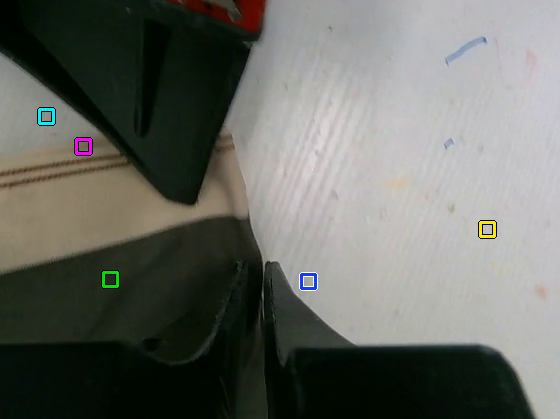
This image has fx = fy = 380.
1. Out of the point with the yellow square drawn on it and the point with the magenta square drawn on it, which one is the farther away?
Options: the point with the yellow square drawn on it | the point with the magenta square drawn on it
the point with the yellow square drawn on it
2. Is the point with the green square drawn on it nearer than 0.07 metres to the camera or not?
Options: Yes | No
No
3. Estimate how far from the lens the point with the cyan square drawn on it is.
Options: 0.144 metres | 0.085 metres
0.144 metres
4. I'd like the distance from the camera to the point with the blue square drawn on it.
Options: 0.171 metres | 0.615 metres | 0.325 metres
0.171 metres
